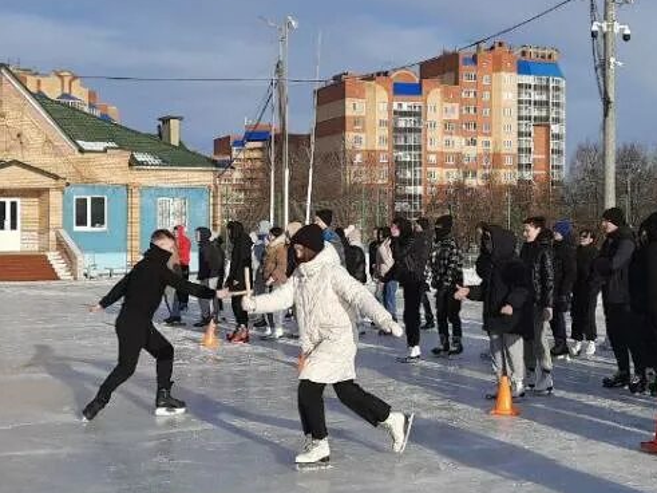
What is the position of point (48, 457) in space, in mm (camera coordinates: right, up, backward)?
(-2038, -1536, -7713)

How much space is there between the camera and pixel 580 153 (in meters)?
72.6

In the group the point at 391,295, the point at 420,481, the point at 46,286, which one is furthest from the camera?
the point at 46,286

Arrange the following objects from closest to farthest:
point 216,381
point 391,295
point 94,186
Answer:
point 216,381 → point 391,295 → point 94,186

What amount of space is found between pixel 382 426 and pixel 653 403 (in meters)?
3.63

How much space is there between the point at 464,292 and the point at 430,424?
204 centimetres

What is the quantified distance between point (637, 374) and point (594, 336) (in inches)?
123

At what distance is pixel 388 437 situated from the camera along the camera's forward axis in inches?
330

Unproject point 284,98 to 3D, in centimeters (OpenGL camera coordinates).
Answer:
(-136, 458, -3260)

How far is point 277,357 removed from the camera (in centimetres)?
1418

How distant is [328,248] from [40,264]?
3302 centimetres

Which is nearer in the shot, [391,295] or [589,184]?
[391,295]

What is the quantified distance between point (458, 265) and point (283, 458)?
5.74 metres

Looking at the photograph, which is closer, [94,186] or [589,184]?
[94,186]

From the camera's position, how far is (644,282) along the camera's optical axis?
31.0 ft

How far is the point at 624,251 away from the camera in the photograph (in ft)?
37.6

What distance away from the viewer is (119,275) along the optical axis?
40.4 metres

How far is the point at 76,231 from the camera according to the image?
41.4 metres

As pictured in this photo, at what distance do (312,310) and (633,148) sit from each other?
64.2 m

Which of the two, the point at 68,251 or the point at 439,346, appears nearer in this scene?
the point at 439,346

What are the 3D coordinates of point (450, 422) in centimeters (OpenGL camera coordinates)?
(106, -153, -917)

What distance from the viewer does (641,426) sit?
8.98 meters

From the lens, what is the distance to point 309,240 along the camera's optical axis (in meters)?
7.54
